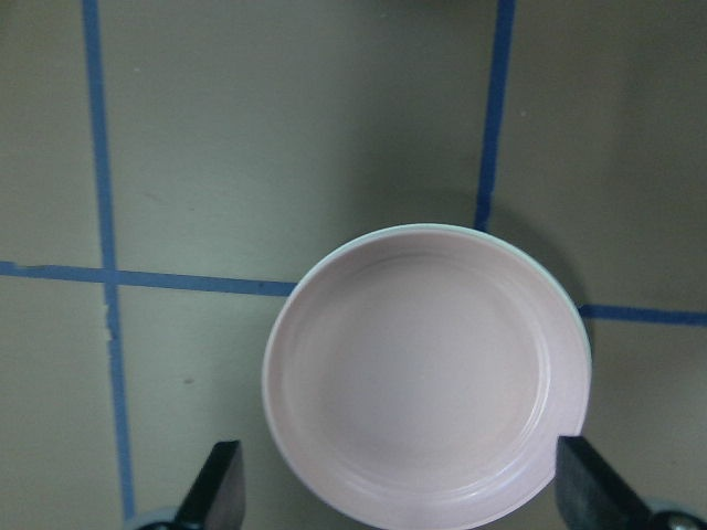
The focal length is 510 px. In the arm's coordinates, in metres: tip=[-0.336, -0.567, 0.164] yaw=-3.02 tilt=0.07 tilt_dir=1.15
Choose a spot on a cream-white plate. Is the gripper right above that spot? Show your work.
Cream-white plate: at (428, 364)
Spot straight below the gripper: (386, 310)
Offset right in the picture ≈ 0.028 m
Offset up in the picture ≈ -0.039 m
Picture right, in the arm's axes = (cos(yaw), sin(yaw)) = (cos(-3.02), sin(-3.02)) = (-0.993, -0.121)
Picture up, in the arm's axes = (-sin(yaw), cos(yaw)) = (0.121, -0.993)
Move = offset right × picture right + offset up × picture up = 0.028 × (-0.993, -0.121) + (-0.039) × (0.121, -0.993) = (-0.033, 0.035) m
Target = tip + move = (-0.336, -0.567) + (-0.033, 0.035) = (-0.369, -0.532) m
Length of the move = √((-0.033)² + 0.035²) = 0.048 m
Lined up (within 0.02 m)? 0.048 ≥ 0.02, so no
